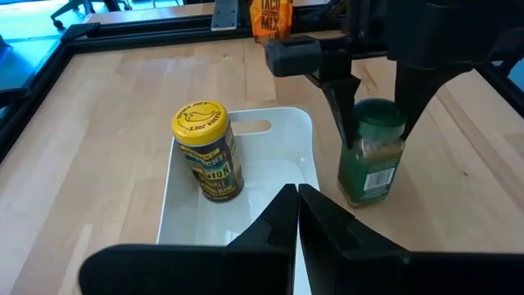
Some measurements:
If an outpainting tool extended the scene outward past the green jar seen at (368, 165), away from the yellow-lidded jar seen at (201, 124), which border would grow, right or left? Return JSON. -> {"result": "right"}
To pass between the green lid and the yellow-lidded jar seen at (201, 124) without going around either, which side of the yellow-lidded jar seen at (201, 124) should the fingers skim past, right or left? Return JSON. -> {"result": "right"}
Which way should the gripper drift, left or right, to steer clear of the green lid? Return JSON. -> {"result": "left"}
Would a person facing the camera need to reach to their right to get the green jar seen at (368, 165)? Return JSON. -> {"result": "no"}
